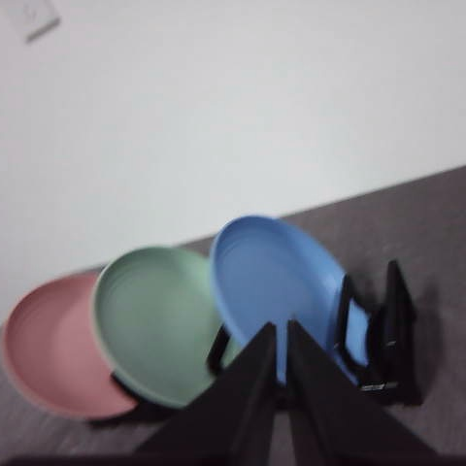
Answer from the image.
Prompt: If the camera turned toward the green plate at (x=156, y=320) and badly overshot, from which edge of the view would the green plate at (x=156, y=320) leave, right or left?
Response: right

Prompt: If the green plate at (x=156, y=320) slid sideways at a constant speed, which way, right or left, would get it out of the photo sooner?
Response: left

